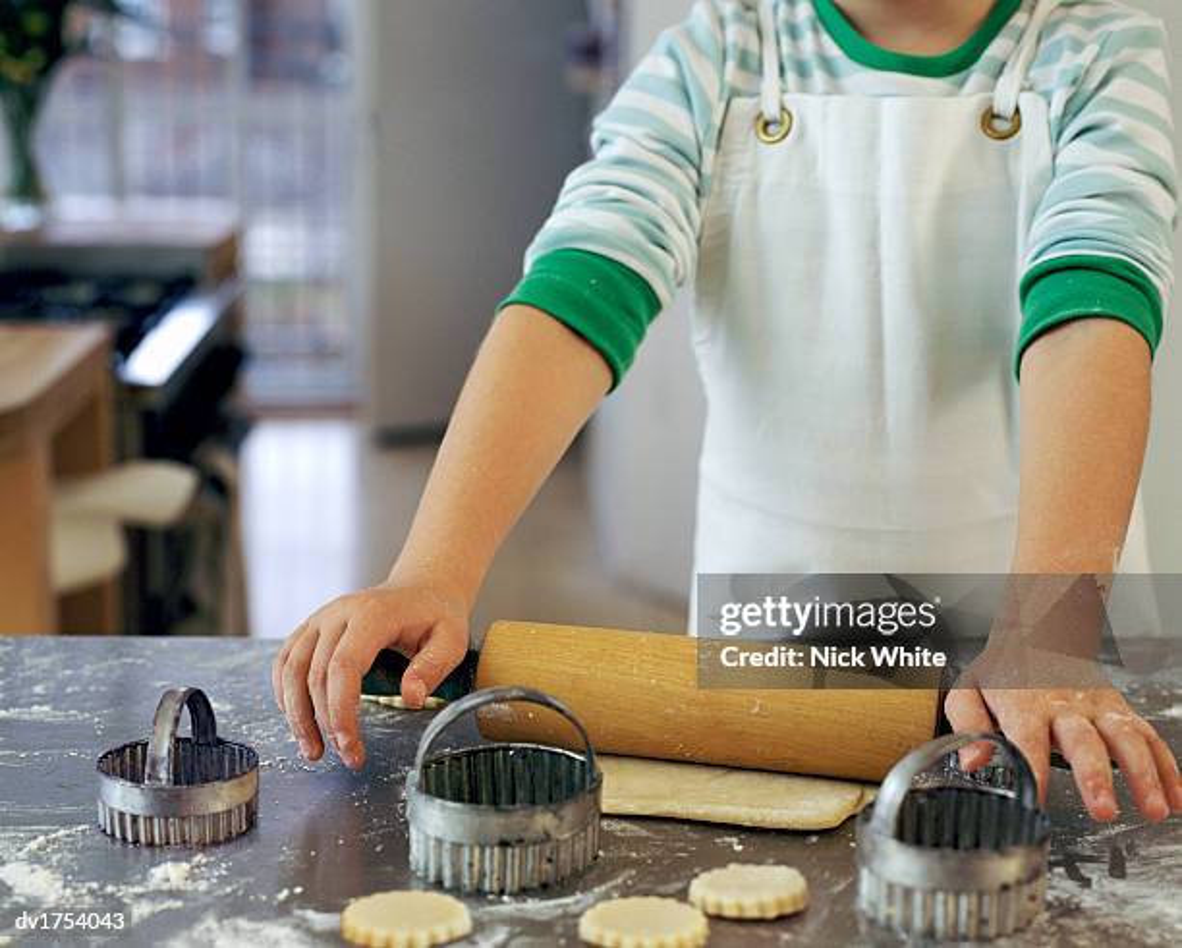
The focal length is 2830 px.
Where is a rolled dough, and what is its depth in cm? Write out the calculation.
Location: (727, 794)
Opposite edges: (603, 784), (864, 806)
Apparent span = √((864 - 603)² + (806 - 784)²) = 262 px
Actual span ≈ 11.4 cm
Distance from the camera = focal length × actual span / apparent span = 2830 × 11.4 / 262 = 123.1 cm
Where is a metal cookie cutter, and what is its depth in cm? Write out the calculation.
Location: (503, 806)
Opposite edges: (408, 817), (599, 794)
Apparent span = √((599 - 408)² + (817 - 794)²) = 192 px
Actual span ≈ 7.8 cm
Distance from the camera = focal length × actual span / apparent span = 2830 × 7.8 / 192 = 115.0 cm
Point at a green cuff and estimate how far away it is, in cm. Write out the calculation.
Location: (591, 302)
Opposite edges: (532, 267), (644, 333)
Apparent span = √((644 - 532)² + (333 - 267)²) = 130 px
Actual span ≈ 6.5 cm
Distance from the camera = focal length × actual span / apparent span = 2830 × 6.5 / 130 = 141.5 cm
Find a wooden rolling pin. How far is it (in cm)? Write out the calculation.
Location: (688, 715)
Opposite edges: (479, 669), (928, 738)
Apparent span = √((928 - 479)² + (738 - 669)²) = 454 px
Actual span ≈ 20.3 cm
Distance from the camera = focal length × actual span / apparent span = 2830 × 20.3 / 454 = 126.5 cm
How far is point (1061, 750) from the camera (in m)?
1.182
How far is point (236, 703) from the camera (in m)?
1.378
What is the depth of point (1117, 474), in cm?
131.6
